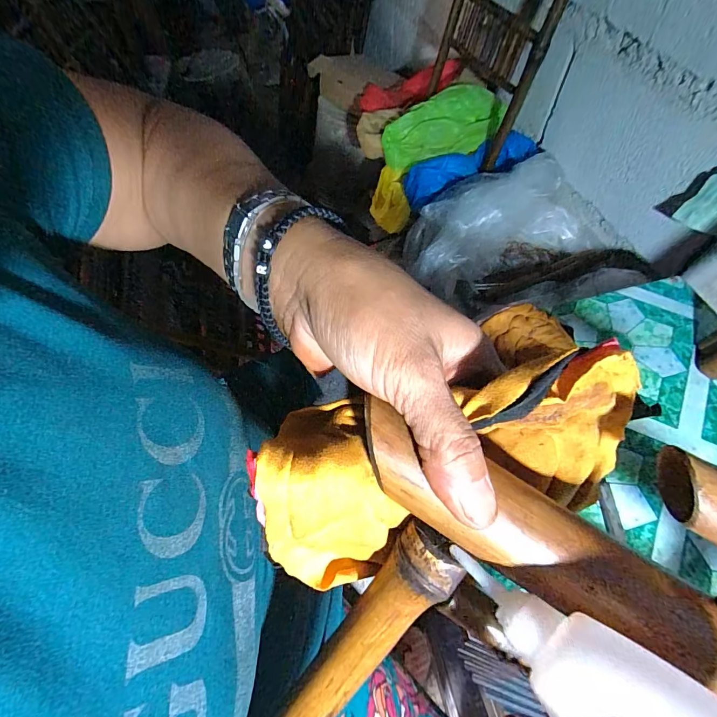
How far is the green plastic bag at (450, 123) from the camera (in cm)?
78.3
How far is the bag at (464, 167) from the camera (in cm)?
76.3
